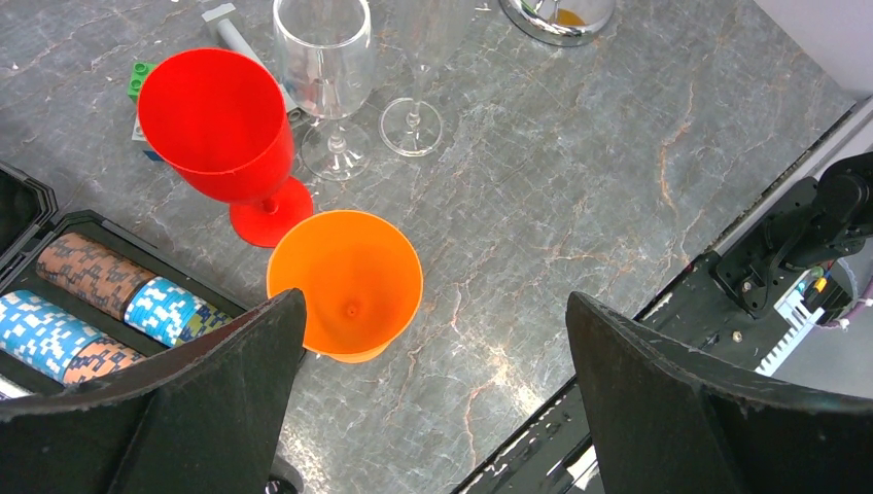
<question>To line up sideways with the grey peg @ <219, 26>, should the gripper move to the left or to the right?
1. left
2. right</question>
<answer>1</answer>
<question>in the photo, which way should the gripper shift sideways to get out of the way of the red plastic goblet @ <213, 118>?
1. left
2. right</question>
<answer>2</answer>
<question>If the red plastic goblet @ <213, 118> were slid to the grey peg @ <219, 26>, which way would it move in the image, down or up?
1. up
2. down</question>
<answer>1</answer>
